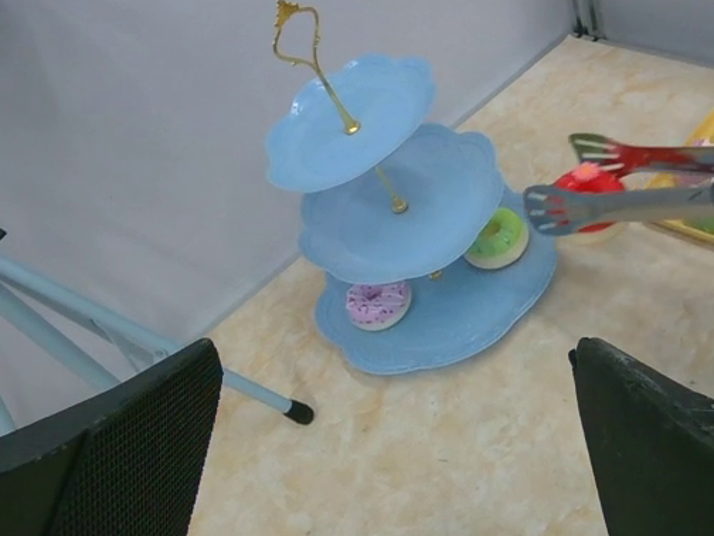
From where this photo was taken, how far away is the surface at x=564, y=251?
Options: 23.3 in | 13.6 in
23.3 in

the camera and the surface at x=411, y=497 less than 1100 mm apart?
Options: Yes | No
Yes

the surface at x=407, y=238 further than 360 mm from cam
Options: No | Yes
Yes

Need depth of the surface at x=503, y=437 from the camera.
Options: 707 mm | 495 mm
495 mm

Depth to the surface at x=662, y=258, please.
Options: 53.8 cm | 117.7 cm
53.8 cm

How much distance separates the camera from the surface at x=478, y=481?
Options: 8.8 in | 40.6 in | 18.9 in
18.9 in

